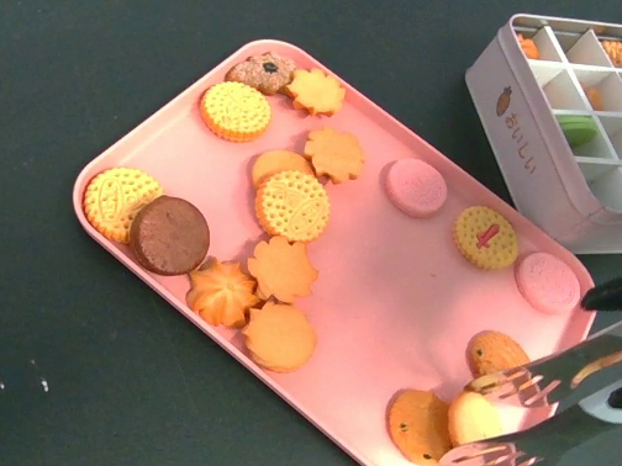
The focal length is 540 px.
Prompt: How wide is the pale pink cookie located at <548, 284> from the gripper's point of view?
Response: 4.5 cm.

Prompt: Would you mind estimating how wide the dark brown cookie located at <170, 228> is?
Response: 4.4 cm.

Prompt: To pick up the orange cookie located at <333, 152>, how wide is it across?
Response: 4.1 cm.

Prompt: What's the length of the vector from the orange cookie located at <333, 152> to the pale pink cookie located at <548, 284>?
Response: 17.1 cm.

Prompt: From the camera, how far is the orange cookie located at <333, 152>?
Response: 36.0 cm.

